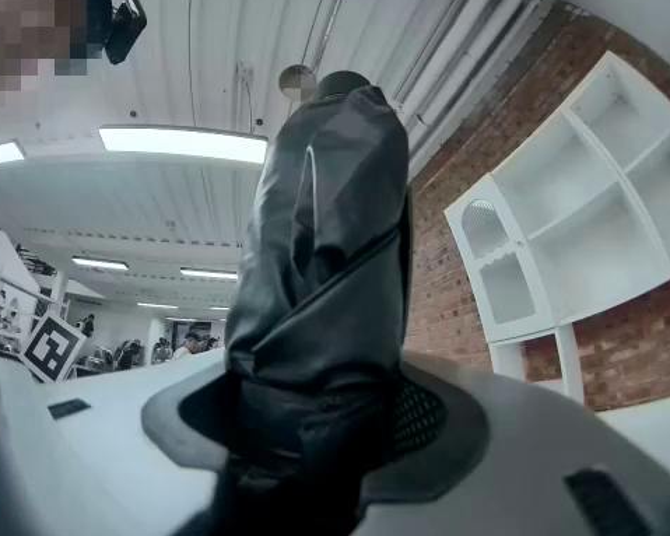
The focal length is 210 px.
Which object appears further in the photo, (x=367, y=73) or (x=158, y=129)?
(x=367, y=73)

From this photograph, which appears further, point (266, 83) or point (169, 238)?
point (169, 238)

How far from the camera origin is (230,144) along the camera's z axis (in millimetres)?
1069

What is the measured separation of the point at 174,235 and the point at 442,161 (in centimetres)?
332.6

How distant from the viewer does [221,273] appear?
301.9 centimetres

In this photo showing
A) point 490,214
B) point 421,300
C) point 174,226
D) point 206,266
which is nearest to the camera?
point 490,214

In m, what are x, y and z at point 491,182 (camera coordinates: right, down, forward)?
(0.628, -0.320, 0.696)

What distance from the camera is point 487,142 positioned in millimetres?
920

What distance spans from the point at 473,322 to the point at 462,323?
81 millimetres

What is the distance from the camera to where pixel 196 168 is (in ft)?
5.081

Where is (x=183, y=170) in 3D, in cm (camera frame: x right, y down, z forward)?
(-139.0, -88.2, 153.0)

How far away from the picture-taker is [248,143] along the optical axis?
1085 mm

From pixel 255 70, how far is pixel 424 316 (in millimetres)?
2006

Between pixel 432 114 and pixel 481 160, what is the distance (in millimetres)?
382

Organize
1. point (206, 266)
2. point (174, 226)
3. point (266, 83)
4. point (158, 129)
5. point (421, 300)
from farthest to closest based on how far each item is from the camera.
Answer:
point (206, 266)
point (174, 226)
point (421, 300)
point (266, 83)
point (158, 129)

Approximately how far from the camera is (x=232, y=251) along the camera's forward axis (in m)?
3.004

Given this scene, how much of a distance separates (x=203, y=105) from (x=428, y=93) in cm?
144.6

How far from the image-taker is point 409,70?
98.2 cm

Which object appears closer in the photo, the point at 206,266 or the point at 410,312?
the point at 410,312

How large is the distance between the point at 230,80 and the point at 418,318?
2.100 metres

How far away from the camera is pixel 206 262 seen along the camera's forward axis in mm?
2920

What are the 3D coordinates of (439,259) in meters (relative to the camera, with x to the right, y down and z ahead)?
(0.705, -0.047, 1.353)

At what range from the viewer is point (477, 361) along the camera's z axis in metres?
1.064
